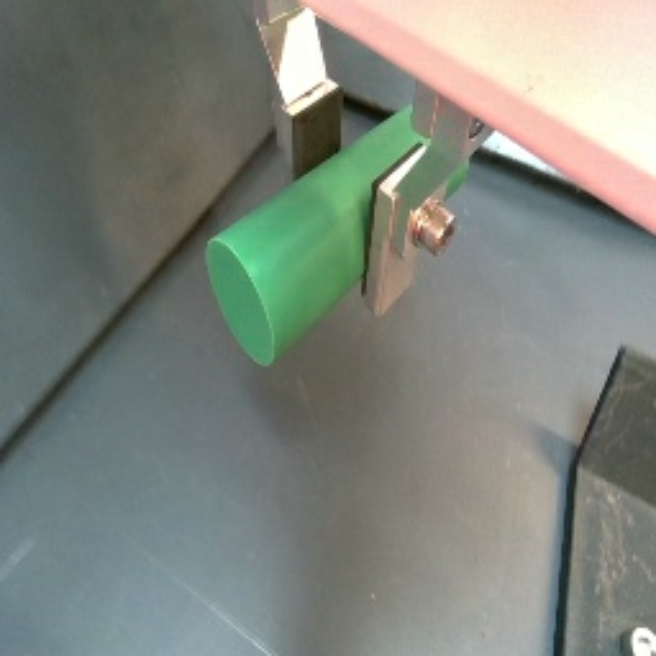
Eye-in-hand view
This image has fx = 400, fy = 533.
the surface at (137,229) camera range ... 197 mm
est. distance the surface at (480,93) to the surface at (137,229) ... 177 mm
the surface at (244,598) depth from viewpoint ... 141 mm
